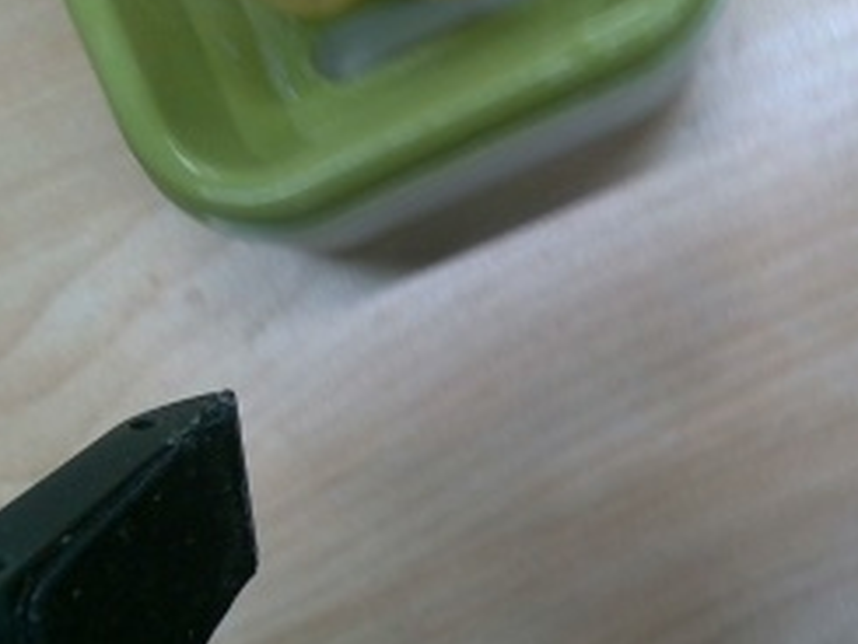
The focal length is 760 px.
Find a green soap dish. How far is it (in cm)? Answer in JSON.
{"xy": [513, 71], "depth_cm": 10.1}
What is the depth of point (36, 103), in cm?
14.5
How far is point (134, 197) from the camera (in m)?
0.145
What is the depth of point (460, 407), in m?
0.143
